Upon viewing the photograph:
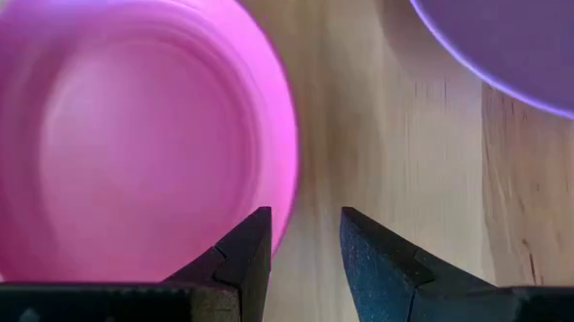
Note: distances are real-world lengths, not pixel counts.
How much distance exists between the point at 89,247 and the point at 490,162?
21.5cm

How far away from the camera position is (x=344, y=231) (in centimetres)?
9.9

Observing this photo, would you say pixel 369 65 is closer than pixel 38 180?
Yes

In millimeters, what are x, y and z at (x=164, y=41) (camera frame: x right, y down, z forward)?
(-66, -64, 169)

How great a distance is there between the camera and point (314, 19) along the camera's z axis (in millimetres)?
160

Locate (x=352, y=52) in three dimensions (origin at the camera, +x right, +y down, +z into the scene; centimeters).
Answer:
(3.2, -5.4, 15.7)

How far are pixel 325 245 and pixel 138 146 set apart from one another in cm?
11.5

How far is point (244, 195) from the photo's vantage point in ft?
0.54

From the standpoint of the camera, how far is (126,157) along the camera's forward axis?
6.85 inches

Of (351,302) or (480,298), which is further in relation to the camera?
(351,302)

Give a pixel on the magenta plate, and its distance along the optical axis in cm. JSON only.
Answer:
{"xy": [123, 136], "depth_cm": 17.4}

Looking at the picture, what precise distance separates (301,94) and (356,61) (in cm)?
3.1

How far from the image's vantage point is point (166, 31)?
16.7cm

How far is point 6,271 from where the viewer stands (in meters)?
0.16

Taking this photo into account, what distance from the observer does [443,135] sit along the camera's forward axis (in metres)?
0.15

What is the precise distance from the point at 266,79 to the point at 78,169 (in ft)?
0.39

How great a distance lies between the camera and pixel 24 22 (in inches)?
6.44

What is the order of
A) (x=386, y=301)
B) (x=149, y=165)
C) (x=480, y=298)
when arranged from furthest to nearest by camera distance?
(x=149, y=165) > (x=386, y=301) > (x=480, y=298)
